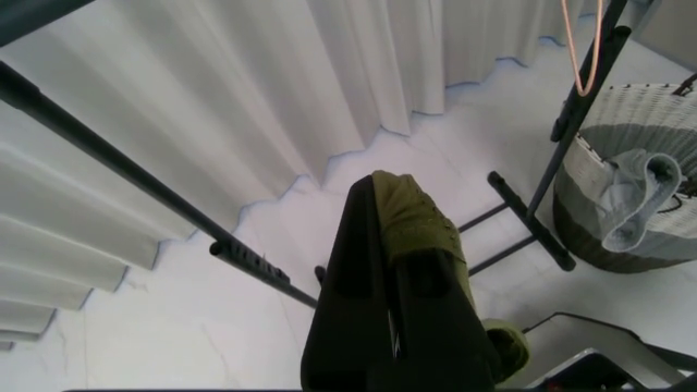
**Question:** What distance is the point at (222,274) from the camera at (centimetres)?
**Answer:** Its depth is about 138.8 centimetres.

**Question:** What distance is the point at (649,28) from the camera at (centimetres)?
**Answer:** Its depth is about 139.6 centimetres.

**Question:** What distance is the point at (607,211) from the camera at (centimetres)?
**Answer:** Its depth is about 75.2 centimetres.

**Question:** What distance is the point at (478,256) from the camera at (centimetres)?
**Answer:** Its depth is about 119.4 centimetres.

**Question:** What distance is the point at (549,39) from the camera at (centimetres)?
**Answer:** Its depth is about 156.0 centimetres.

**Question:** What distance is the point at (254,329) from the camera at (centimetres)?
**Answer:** Its depth is about 125.6 centimetres.

